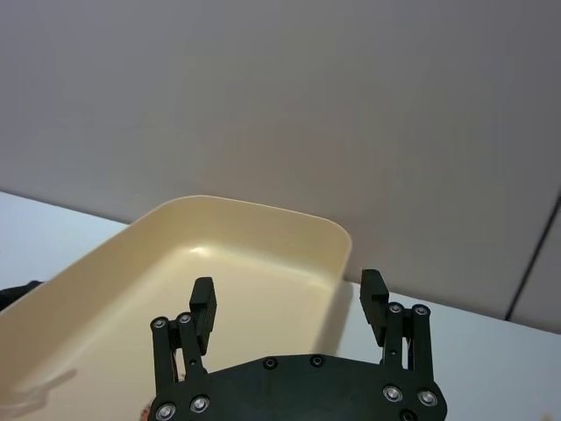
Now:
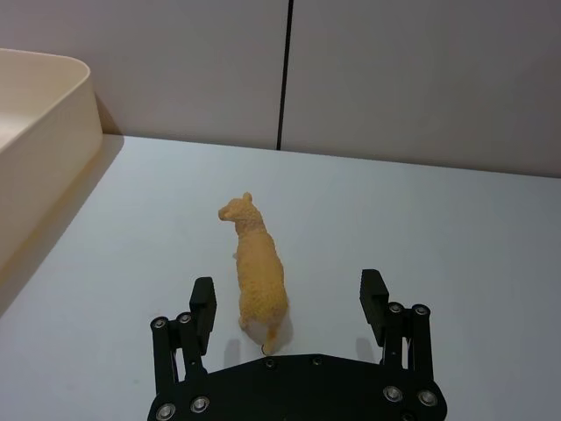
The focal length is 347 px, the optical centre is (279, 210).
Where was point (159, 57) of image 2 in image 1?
[407, 228]
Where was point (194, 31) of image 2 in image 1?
[451, 212]
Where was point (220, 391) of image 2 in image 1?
on the gripper
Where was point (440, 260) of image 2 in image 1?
out of view
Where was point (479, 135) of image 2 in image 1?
out of view
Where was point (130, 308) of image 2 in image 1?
out of view
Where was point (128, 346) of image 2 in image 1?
out of view
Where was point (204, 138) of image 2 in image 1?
[430, 297]
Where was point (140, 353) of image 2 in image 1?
out of view
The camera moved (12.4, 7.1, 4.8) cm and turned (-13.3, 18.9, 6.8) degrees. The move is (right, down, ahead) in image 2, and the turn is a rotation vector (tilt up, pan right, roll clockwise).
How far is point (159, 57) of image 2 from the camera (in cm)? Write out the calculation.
Same point in image 1: (407, 228)
Lens distortion: small
With the camera's turn undone = (407, 228) rotated by (13.3, -18.9, -6.8) degrees = (285, 140)
Shift in x = 285 - 159 = 126 px
Pixels from centre = 285 - 279 = 6 px
Depth = (focal length * move right - pixels from centre * move ahead) / shift = (347 * 12.4 - 6 * 4.8) / 126 = (4302.8 - 28.8) / 126 = 4274 / 126 = 33.9 cm
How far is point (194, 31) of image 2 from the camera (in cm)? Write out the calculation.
Same point in image 1: (451, 212)
Lens distortion: small
With the camera's turn undone = (451, 212) rotated by (13.3, -18.9, -6.8) degrees = (322, 121)
Shift in x = 322 - 194 = 128 px
Pixels from centre = 322 - 279 = 43 px
Depth = (focal length * move right - pixels from centre * move ahead) / shift = (347 * 12.4 - 43 * 4.8) / 128 = (4302.8 - 206.4) / 128 = 4096.4 / 128 = 32.0 cm
